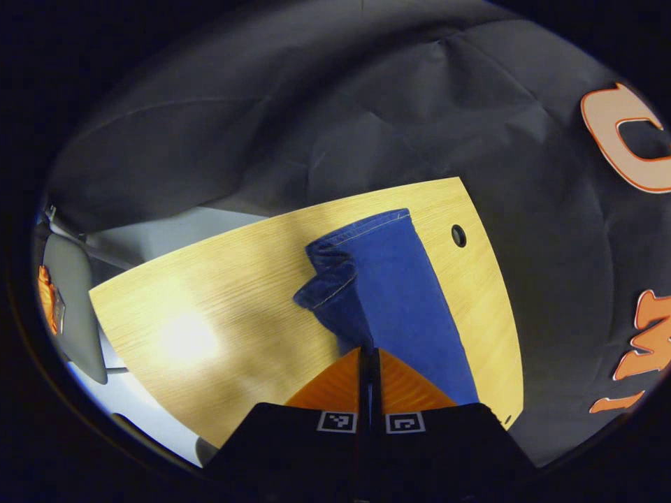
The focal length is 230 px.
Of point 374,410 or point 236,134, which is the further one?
point 236,134

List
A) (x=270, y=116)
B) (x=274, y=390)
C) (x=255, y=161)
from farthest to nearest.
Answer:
(x=255, y=161)
(x=270, y=116)
(x=274, y=390)

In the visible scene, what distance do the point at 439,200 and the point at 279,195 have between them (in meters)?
0.683

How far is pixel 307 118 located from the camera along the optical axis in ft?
1.862

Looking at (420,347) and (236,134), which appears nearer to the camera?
(420,347)

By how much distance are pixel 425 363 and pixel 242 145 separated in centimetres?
79.0

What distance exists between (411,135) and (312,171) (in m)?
0.388

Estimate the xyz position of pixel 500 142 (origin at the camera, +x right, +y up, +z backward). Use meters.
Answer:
(0.384, 0.311, -0.371)

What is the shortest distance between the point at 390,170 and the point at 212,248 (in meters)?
0.591

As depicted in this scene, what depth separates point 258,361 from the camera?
23.0 cm

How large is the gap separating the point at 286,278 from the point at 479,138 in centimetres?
57.4

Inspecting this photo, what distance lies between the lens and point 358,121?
55.6 centimetres

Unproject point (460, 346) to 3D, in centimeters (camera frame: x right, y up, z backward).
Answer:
(25.3, -22.6, -37.1)

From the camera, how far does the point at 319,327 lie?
0.276m

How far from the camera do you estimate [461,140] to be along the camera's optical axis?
0.462 metres

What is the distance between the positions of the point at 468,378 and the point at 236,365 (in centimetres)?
46.4

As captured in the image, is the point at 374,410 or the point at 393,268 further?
the point at 393,268

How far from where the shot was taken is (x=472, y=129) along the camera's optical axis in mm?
415

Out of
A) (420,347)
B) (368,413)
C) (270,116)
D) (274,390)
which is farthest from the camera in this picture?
(270,116)

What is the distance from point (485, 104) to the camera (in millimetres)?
333

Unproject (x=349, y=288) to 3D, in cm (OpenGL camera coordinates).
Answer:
(1.7, -5.5, -29.3)

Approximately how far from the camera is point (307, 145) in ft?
2.236

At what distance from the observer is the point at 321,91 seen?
0.453 meters
